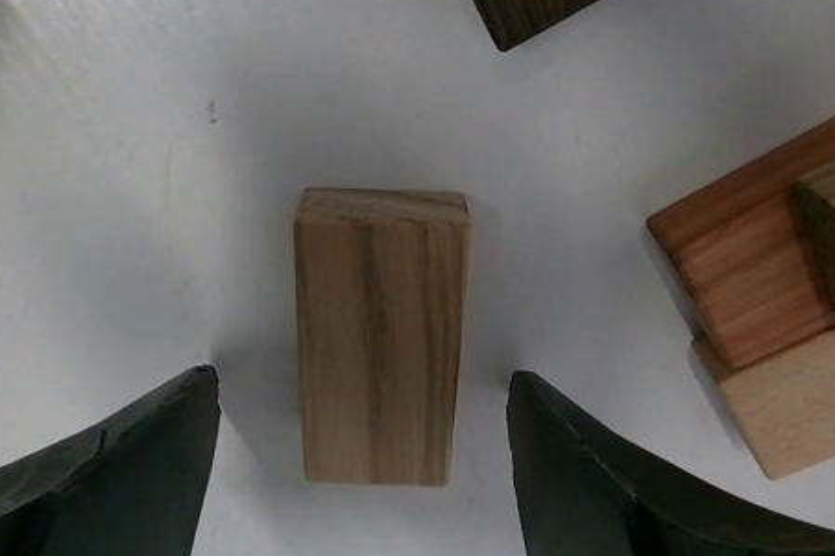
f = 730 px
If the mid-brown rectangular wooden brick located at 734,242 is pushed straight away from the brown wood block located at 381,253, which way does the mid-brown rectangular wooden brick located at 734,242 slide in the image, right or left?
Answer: Right
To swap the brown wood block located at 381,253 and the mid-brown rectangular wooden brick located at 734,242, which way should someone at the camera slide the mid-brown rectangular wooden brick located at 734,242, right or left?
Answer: Left
